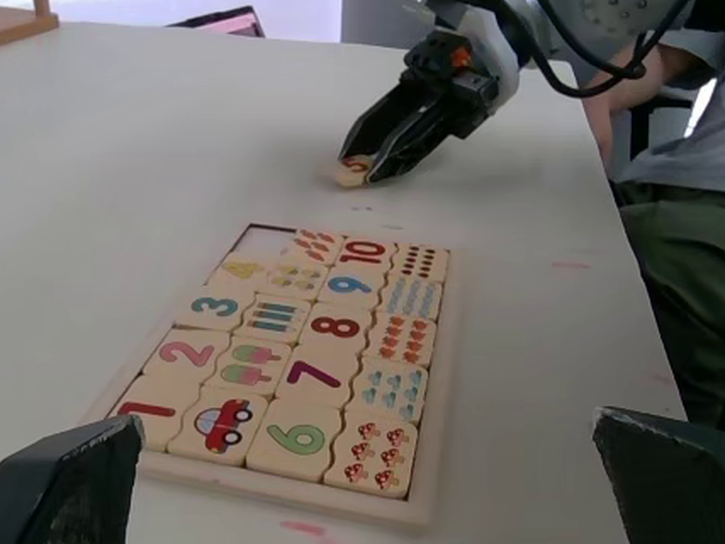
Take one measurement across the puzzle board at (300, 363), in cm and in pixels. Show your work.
Real span ≈ 12.6 cm
Opposite edges: (152, 335), (448, 391)
Span in the image = √((448 - 152)² + (391 - 335)²) = 301 px
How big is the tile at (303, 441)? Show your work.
Real span ≈ 2.5 cm
Opposite edges: (259, 431), (329, 447)
Span in the image = √((329 - 259)² + (447 - 431)²) = 72 px
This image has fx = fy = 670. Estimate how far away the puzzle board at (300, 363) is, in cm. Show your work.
Depth = focal length × real span / span in the image = 670 × 12.6 / 301 = 28.0 cm
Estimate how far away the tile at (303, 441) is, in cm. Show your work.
Depth = focal length × real span / span in the image = 670 × 2.5 / 72 = 23.3 cm
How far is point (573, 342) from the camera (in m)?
0.30
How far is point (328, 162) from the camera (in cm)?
46.5
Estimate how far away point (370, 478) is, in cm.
22.3
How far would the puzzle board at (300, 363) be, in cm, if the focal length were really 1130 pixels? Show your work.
Depth = focal length × real span / span in the image = 1130 × 12.6 / 301 = 47.3 cm
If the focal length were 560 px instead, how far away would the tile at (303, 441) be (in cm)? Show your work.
Depth = focal length × real span / span in the image = 560 × 2.5 / 72 = 19.4 cm
